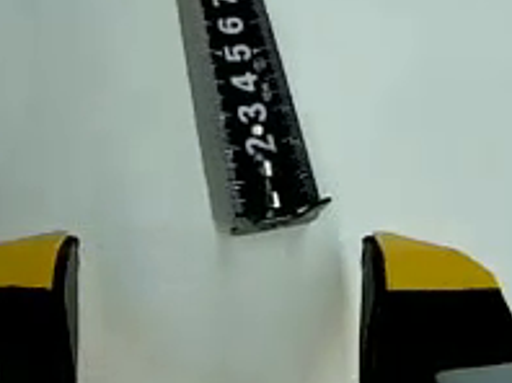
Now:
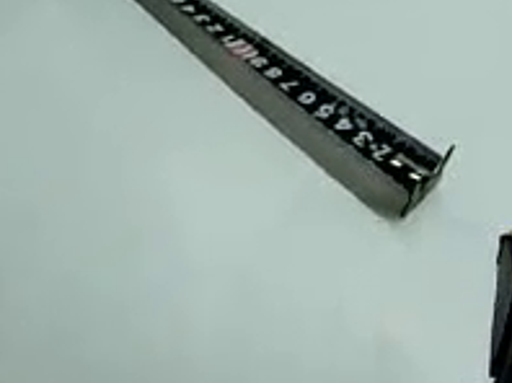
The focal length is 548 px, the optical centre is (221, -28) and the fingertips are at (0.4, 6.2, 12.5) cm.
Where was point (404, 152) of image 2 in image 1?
[283, 162]
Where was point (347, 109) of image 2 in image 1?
[264, 65]
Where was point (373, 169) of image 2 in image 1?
[231, 161]
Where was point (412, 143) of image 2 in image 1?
[299, 155]
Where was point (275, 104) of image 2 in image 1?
[192, 17]
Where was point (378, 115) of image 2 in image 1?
[289, 95]
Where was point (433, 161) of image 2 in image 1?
[306, 196]
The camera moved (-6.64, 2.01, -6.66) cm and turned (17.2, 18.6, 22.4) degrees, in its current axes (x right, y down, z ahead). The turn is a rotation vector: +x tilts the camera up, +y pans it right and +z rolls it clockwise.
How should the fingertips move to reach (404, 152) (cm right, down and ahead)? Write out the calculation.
Match in image 1: (283, 162)
Lens distortion: noticeable, but triangulation still works here
With the camera's turn undone = (283, 162) rotated by (-17.2, -18.6, -22.4) degrees = (217, 359)
Disparity in y = 359 - 152 = 207 px
Pixels from centre = 359 - (-28) = 387 px
Depth = (focal length * move down - pixels from centre * move ahead) / disparity = (548 * 2.01 - 387 * (-6.66)) / 207 = (1101.48 - (-2577.42)) / 207 = 3678.9 / 207 = 17.8 cm
Right of the camera: about 6.4 cm
Down from the camera: about 6.3 cm
From the fingertips = (right, down, depth) - fingertips = (6.4, 6.3, 17.8) - (0.4, 6.2, 12.5) = (6.0, 0.1, 5.3) cm
Would the fingertips close on that exact spot? no
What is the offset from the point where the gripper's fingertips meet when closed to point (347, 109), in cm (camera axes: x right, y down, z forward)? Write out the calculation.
Match in image 1: (264, 65)
Lens distortion: small
With the camera's turn undone = (264, 65) rotated by (-17.2, -18.6, -22.4) degrees = (154, 259)
Disparity in x = 154 - 347 = -193 px
Pixels from centre = 154 - 221 = -67 px
Depth = (focal length * move right - pixels from centre * move ahead) / disparity = (548 * (-6.64) - (-67) * (-6.66)) / (-193) = (-3638.72 - 446.22) / (-193) = -4084.94 / (-193) = 21.2 cm
Right of the camera: about 5.1 cm
Down from the camera: about 5.6 cm
From the fingertips = (right, down, depth) - fingertips = (5.1, 5.6, 21.2) - (0.4, 6.2, 12.5) = (4.7, -0.6, 8.7) cm
Would the fingertips close on that exact spot? no
